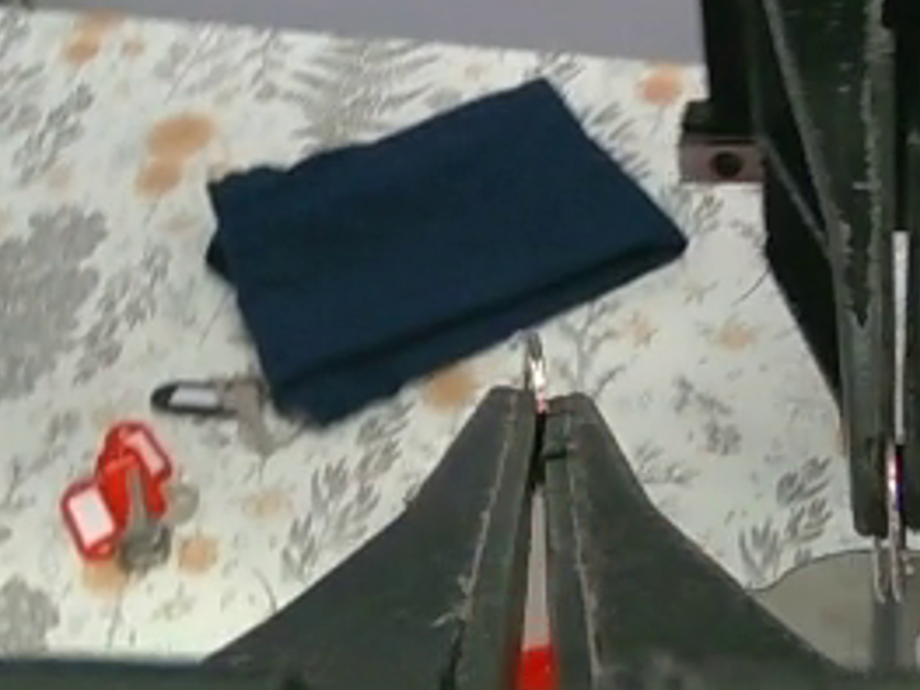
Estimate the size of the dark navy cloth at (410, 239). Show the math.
True size ≈ 21.6 cm
Opposite edges: (242, 316), (602, 153)
Size in the image = √((602 − 242)² + (316 − 153)²) = 395 px
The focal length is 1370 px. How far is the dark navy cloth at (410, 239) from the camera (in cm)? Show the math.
Distance = focal length × true size ÷ size in the image = 1370 × 21.6 ÷ 395 = 74.9 cm
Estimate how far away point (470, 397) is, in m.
0.672
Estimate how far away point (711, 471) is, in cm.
62.5
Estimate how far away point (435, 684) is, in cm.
6.8
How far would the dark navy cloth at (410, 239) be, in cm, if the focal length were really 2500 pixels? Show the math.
Distance = focal length × true size ÷ size in the image = 2500 × 21.6 ÷ 395 = 136.7 cm
